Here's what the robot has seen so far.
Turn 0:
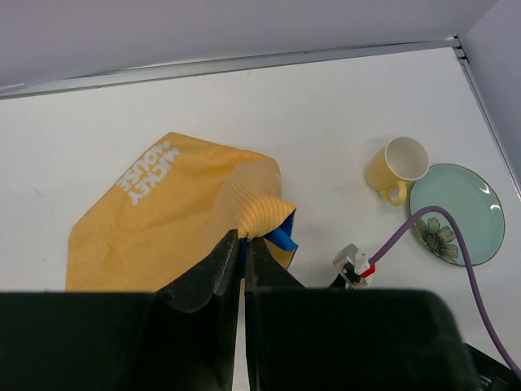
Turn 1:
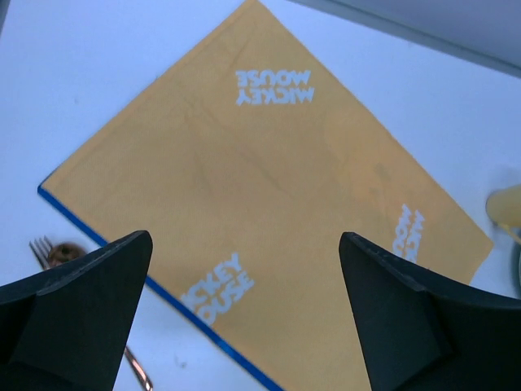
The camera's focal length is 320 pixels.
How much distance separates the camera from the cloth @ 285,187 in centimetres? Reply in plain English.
Its depth is about 46.0 cm.
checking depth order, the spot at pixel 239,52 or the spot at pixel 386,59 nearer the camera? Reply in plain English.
It's the spot at pixel 239,52.
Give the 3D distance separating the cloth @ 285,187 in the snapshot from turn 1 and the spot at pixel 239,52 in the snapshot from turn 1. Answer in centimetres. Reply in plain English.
I'd say 21.2 cm.
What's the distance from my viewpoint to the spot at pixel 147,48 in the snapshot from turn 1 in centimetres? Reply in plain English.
Close to 43.7 cm.
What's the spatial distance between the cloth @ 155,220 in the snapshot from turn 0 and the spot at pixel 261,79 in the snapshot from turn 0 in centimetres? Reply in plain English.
About 35.6 cm.
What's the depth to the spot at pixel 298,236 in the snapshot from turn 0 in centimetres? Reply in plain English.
Its depth is about 57.3 cm.
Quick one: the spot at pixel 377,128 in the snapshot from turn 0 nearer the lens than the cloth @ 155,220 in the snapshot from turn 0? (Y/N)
N
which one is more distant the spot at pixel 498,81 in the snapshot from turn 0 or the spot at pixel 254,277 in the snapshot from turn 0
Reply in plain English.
The spot at pixel 498,81 in the snapshot from turn 0, I'd say.
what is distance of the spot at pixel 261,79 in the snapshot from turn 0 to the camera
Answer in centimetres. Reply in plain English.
The depth is 65.6 cm.
